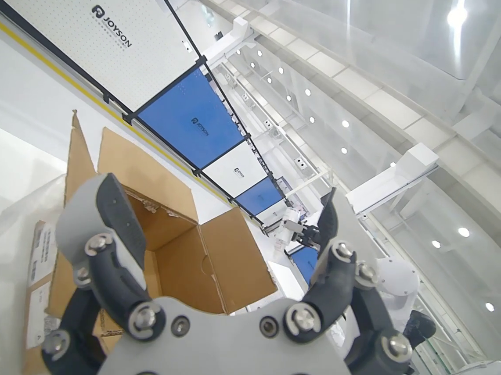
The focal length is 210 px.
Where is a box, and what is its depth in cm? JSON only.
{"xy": [39, 323], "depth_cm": 24.9}
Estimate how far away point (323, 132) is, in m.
9.653
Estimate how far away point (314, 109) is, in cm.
968.4
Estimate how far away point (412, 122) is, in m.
6.865
